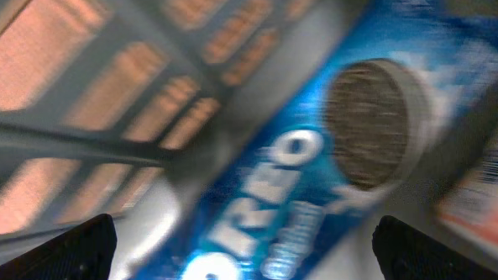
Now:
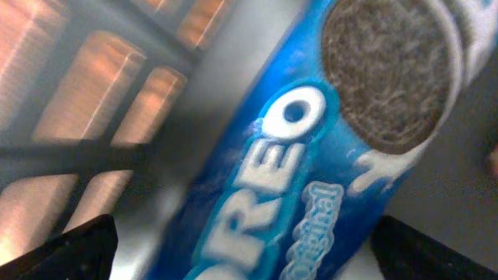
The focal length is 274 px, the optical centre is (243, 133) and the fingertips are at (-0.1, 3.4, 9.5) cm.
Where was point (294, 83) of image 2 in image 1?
[299, 126]
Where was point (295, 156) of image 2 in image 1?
[291, 179]
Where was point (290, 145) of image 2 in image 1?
[289, 171]
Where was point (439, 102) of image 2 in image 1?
[401, 157]
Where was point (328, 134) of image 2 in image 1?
[320, 168]
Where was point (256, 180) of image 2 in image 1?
[259, 192]
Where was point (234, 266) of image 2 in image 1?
[230, 254]
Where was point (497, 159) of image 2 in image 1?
[439, 207]
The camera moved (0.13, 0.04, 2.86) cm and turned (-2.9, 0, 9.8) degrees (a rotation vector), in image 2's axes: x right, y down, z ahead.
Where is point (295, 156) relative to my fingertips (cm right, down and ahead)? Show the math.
Match in image 1: (291, 179)
Lens distortion: small
Without the rotation = (291, 179) rotated by (2.9, 0, -9.8) degrees = (297, 156)
Disparity in x = 297 - 295 = 2 px, too small to triangulate
Depth: about 8.7 cm
Right of the camera = (x - centre x) * depth / focal length = (295 - 243) * 8.7 / 274 = 1.7 cm
Down from the camera = (y - centre y) * depth / focal length = (156 - 133) * 8.7 / 274 = 0.7 cm
From the fingertips = (right, down, depth) - fingertips = (1.7, 0.7, 8.7) - (-0.1, 3.4, 9.5) = (1.8, -2.7, -0.8) cm
Would the fingertips close on that exact spot? no
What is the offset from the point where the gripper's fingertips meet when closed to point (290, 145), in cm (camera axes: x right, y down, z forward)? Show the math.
Match in image 1: (289, 171)
Lens distortion: small
Without the rotation = (289, 171) rotated by (2.9, 0, -9.8) degrees = (293, 149)
Disparity in y = 149 - 145 = 4 px, too small to triangulate
Depth: about 8.7 cm
Right of the camera = (x - centre x) * depth / focal length = (290 - 243) * 8.7 / 274 = 1.5 cm
Down from the camera = (y - centre y) * depth / focal length = (145 - 133) * 8.7 / 274 = 0.4 cm
From the fingertips = (right, down, depth) - fingertips = (1.5, 0.4, 8.7) - (-0.1, 3.4, 9.5) = (1.6, -3.0, -0.8) cm
Would the fingertips close on that exact spot? no
